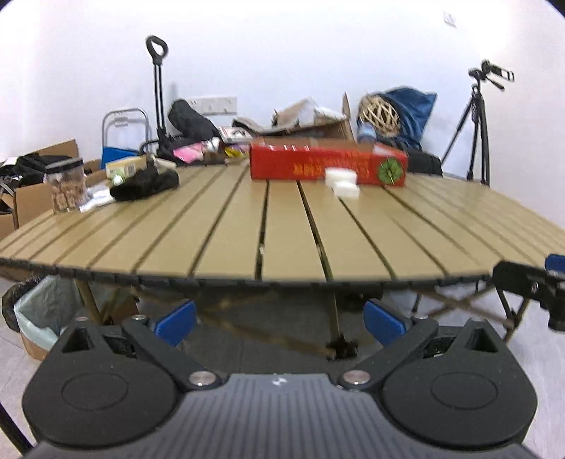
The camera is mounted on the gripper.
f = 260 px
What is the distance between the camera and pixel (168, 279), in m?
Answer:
approx. 0.21m
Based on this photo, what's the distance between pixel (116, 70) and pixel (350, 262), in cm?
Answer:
approx. 152cm
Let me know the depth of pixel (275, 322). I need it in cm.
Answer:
approx. 85cm
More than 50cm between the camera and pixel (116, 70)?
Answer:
yes
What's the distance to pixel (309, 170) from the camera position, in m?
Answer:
approx. 0.51m
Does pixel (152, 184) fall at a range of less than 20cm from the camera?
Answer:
no
